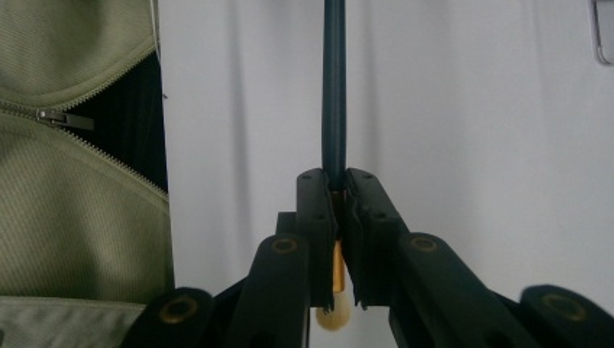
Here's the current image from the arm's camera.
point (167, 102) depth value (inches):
7.8
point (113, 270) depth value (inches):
8.4
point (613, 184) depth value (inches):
8.0
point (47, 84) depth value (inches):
7.5
